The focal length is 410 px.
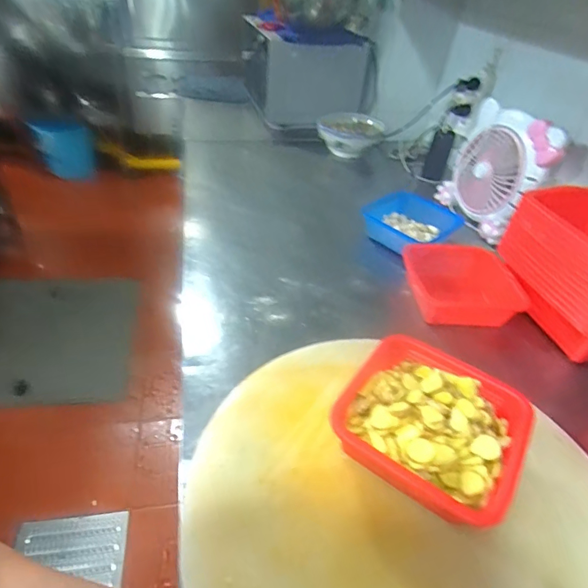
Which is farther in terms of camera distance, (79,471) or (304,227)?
(79,471)

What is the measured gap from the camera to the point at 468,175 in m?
0.998

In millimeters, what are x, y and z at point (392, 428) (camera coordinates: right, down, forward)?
(103, 141, 440)

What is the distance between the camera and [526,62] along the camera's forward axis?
1060 mm

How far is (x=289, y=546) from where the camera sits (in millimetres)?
403

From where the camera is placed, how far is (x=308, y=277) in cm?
82.4

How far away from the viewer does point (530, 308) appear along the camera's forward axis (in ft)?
2.328

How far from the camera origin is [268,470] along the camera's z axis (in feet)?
1.498

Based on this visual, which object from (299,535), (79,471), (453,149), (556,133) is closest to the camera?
(299,535)

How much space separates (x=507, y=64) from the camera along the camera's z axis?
106.2 cm

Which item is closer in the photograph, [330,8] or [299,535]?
[299,535]

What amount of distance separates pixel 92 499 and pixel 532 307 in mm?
1314

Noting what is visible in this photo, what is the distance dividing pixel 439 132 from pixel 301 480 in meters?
1.051

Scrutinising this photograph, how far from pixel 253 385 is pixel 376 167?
990 millimetres

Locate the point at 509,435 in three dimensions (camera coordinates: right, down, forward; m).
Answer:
(0.232, 0.153, 0.459)

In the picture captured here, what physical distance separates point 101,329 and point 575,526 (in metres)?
1.719

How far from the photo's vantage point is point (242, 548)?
39.8 cm

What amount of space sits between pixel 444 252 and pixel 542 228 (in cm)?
16.1

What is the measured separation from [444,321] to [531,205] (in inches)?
9.84

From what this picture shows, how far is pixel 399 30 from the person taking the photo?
4.297 feet

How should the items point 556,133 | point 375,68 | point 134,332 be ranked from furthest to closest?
point 134,332
point 375,68
point 556,133

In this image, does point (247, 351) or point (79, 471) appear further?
point (79, 471)

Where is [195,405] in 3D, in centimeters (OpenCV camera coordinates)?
(-13.8, 15.5, 57.1)
